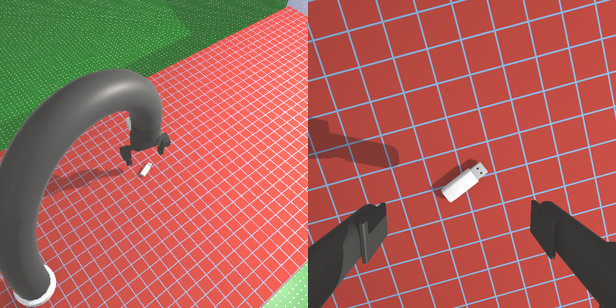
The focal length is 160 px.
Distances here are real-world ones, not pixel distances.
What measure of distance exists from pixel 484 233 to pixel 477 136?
0.318 feet

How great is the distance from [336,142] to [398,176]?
0.210 ft

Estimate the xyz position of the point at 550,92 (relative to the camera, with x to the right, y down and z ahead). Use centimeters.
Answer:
(8.4, -5.8, 15.4)

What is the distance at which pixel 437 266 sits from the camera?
16.6cm

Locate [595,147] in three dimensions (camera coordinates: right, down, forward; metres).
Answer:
(0.130, -0.007, 0.160)

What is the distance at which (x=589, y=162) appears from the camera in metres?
0.16

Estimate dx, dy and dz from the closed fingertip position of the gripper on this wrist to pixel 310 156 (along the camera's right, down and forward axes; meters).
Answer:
(-0.140, -0.032, 0.063)

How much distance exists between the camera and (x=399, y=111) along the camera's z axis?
152 mm

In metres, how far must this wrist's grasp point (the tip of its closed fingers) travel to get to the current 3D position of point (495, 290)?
0.14

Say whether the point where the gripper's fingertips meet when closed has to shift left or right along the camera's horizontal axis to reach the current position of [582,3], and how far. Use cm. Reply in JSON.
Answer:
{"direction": "right", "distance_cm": 11.0}

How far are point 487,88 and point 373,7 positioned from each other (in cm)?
12.2

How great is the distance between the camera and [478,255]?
16.6 cm

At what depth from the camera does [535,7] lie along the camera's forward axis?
0.485 feet

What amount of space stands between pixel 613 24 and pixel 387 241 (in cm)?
29.6

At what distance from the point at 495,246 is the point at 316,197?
7.12 inches

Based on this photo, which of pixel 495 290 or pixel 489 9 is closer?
pixel 489 9

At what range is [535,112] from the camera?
15.6 cm

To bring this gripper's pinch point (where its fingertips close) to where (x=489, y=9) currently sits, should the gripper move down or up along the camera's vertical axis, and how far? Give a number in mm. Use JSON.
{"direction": "up", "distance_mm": 164}

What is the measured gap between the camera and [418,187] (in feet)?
0.52

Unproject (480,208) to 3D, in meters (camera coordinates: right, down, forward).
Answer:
(0.019, 0.054, 0.162)

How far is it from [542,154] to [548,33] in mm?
112

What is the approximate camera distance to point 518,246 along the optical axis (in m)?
0.17

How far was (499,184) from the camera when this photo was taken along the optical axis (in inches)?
6.32
